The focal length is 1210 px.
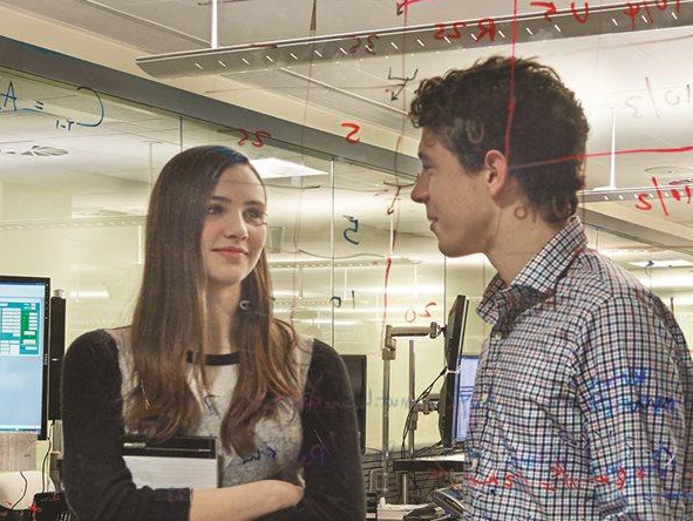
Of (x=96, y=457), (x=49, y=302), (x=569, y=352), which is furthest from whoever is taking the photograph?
(x=49, y=302)

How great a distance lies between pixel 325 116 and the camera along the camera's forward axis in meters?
1.59

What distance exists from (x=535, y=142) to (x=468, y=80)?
12 centimetres

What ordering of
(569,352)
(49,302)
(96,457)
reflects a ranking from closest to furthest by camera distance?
(569,352) < (96,457) < (49,302)

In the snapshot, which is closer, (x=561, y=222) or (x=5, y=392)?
(x=561, y=222)

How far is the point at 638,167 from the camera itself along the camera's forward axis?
1412 mm

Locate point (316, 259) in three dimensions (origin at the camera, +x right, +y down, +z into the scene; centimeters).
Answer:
(-4, 0, 164)

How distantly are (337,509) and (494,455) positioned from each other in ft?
1.12

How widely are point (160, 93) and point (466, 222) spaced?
0.63 meters

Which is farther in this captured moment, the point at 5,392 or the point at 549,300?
the point at 5,392

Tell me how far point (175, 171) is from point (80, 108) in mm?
424

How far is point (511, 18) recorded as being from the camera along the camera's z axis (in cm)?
149

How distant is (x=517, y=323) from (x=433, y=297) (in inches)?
7.9

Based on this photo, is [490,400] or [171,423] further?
[171,423]

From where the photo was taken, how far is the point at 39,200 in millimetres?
2501

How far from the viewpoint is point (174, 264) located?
1.69m

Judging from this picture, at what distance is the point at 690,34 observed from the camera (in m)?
1.48

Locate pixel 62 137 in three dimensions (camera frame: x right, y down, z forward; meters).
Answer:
(-0.50, -0.22, 2.15)

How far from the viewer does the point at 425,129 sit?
148cm

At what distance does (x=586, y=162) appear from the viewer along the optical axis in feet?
4.63

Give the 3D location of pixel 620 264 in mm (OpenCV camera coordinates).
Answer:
(320, 5, 1404)

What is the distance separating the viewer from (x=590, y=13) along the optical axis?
1.45 m

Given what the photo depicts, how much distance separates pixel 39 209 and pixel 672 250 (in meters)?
1.52
